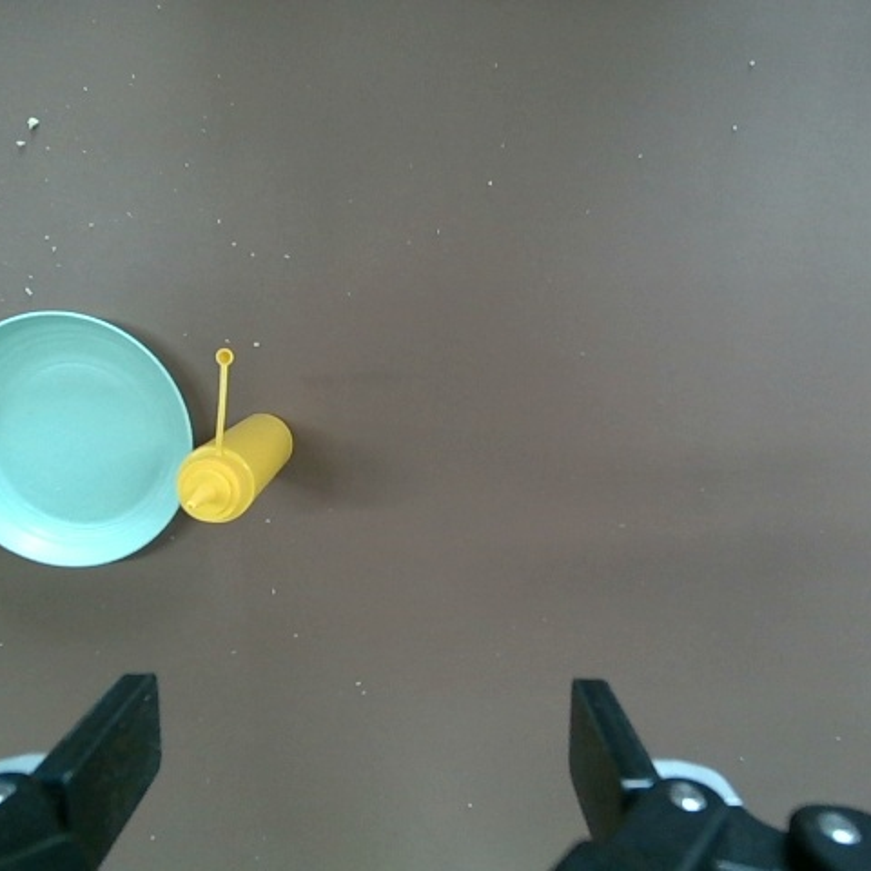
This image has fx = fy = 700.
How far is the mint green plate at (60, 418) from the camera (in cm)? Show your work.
True span ≈ 19.6 cm
Edge pixels: (31, 558), (89, 318)
Span in pixels = √((89 - 31)² + (558 - 318)²) = 247 px
Depth = focal length · true span / span in pixels = 700 · 19.6 / 247 = 55.5 cm
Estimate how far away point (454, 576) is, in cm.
57.9
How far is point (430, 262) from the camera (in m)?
0.535
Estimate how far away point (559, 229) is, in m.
0.531
